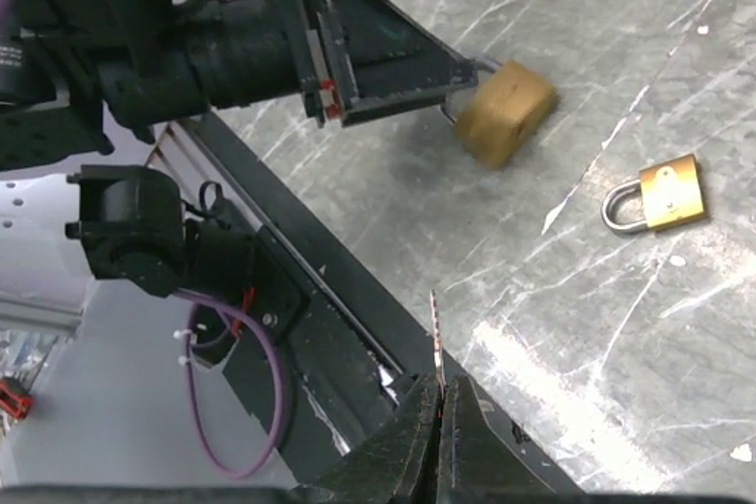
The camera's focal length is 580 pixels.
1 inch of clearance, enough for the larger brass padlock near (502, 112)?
No.
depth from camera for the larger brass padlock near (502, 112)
The depth is 38.9 centimeters.
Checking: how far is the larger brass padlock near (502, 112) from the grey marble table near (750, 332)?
Approximately 21.2 centimeters.
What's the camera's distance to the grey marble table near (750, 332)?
It's roughly 29.2 centimeters from the lens.
